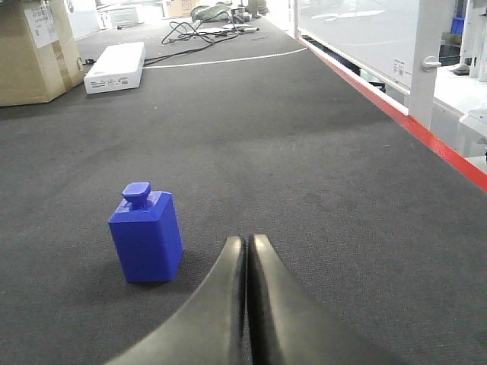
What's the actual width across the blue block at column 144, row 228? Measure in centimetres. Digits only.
5.8
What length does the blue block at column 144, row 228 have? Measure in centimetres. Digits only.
9.2
